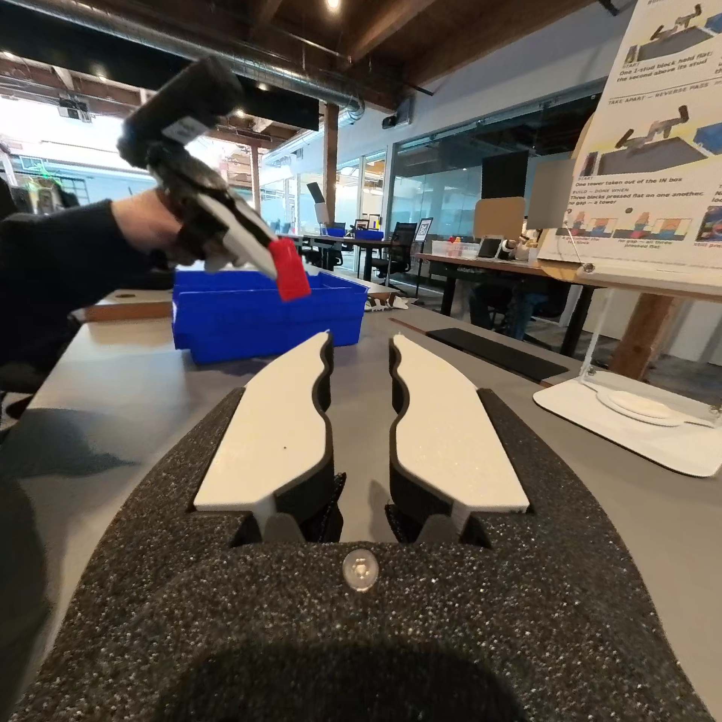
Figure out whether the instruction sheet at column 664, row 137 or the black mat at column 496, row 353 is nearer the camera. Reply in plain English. Looks like the instruction sheet.
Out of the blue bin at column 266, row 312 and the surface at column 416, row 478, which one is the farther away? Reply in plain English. The more distant is the blue bin at column 266, row 312.
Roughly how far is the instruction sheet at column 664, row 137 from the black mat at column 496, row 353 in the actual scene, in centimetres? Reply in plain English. Roughly 33.2 centimeters.
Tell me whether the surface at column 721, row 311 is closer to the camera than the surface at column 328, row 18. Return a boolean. true
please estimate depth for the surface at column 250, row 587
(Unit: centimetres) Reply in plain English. 4.6 centimeters or so.
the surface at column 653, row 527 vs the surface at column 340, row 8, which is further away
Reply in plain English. The surface at column 340, row 8, I'd say.
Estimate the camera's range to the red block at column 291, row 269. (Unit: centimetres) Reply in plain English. Looks like 30.2 centimeters.
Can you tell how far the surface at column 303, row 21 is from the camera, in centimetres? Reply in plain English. About 394.6 centimeters.
